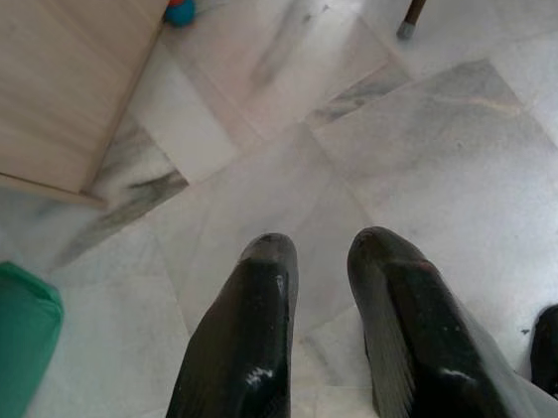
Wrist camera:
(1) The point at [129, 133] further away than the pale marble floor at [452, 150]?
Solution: Yes.
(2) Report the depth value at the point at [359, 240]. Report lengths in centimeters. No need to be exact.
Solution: I'd say 10 centimeters.
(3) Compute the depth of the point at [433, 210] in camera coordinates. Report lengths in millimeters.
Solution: 666 millimeters from the camera.
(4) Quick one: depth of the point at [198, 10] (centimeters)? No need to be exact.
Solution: Depth: 81 centimeters.
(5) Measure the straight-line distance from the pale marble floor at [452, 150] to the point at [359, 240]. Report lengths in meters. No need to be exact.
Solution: Estimated: 0.65 meters.
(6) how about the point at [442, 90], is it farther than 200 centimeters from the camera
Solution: No.
